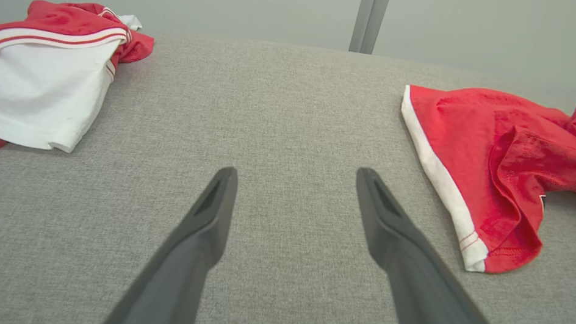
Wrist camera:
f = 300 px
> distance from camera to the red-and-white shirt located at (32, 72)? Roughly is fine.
0.23 metres
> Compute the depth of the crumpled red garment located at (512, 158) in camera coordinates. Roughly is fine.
0.24 metres
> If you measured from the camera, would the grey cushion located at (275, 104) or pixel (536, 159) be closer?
pixel (536, 159)
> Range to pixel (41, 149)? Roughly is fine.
0.22 metres
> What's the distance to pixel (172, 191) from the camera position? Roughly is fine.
0.21 metres
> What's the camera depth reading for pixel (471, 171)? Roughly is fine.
0.23 metres
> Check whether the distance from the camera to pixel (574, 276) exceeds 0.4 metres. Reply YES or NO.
NO
